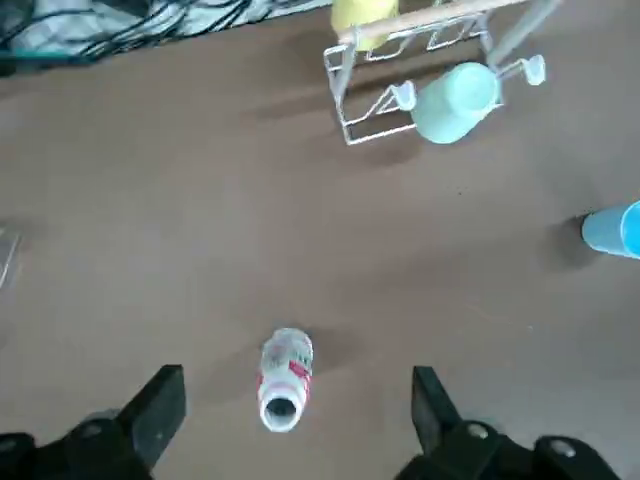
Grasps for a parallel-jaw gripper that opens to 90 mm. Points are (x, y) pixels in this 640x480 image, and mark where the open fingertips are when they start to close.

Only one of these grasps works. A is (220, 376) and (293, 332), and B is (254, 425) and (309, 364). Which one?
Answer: B

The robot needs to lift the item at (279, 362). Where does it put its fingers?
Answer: [[249, 384], [318, 390]]

